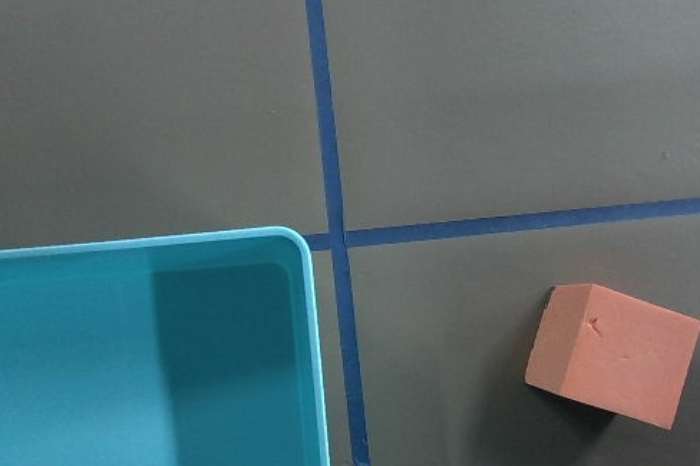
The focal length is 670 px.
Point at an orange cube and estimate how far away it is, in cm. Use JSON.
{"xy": [614, 352], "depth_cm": 34.8}
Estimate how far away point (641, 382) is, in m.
0.348
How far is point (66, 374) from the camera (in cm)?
37.7
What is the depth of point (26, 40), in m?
0.383
